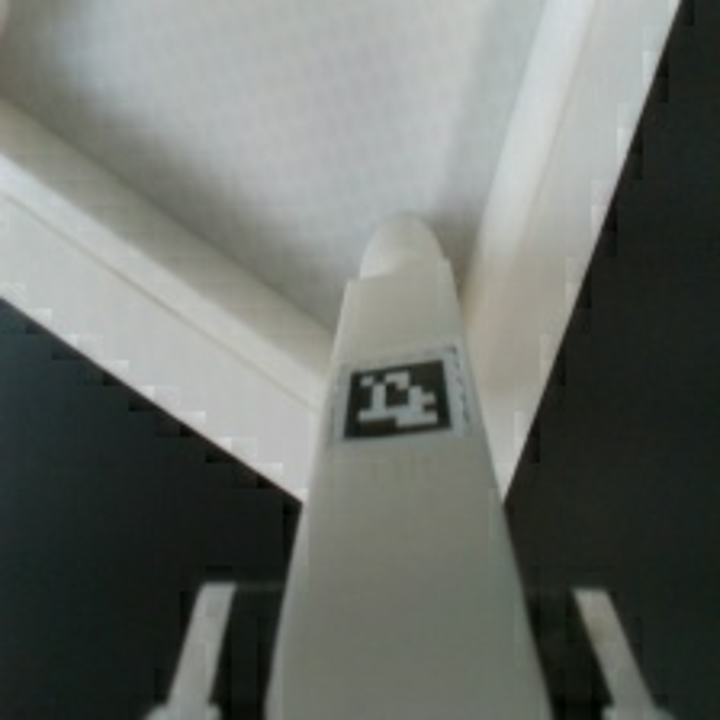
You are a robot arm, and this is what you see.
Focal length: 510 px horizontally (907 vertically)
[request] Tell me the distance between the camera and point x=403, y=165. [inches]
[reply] Measured from the camera, point x=403, y=165 is 7.0 inches away.
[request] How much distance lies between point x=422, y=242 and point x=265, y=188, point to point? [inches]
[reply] Taking depth into account, point x=422, y=242 and point x=265, y=188 are 2.3 inches apart.
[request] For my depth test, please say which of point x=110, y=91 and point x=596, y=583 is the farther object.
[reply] Of the two, point x=110, y=91 and point x=596, y=583, the farther is point x=596, y=583.
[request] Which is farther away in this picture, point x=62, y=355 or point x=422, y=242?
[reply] Comparing point x=422, y=242 and point x=62, y=355, the more distant object is point x=62, y=355.
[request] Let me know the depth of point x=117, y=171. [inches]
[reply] Point x=117, y=171 is at a depth of 7.3 inches.
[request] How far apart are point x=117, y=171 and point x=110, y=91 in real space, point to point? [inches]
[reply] The 3D distance between point x=117, y=171 and point x=110, y=91 comes to 0.6 inches.
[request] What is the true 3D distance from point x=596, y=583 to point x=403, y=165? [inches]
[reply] The real-world distance between point x=596, y=583 and point x=403, y=165 is approximately 5.0 inches.
